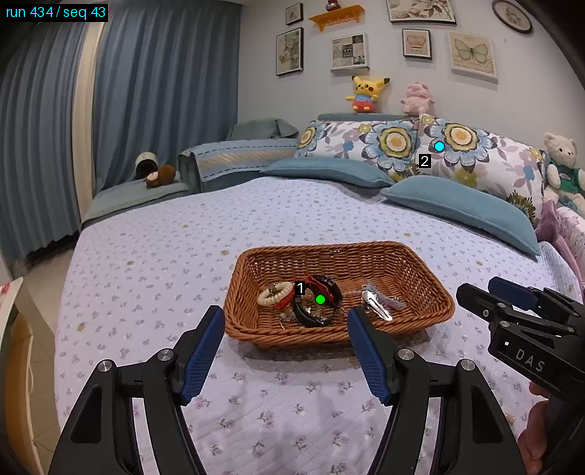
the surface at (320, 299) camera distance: 30.5 cm
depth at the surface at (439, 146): 73.8 cm
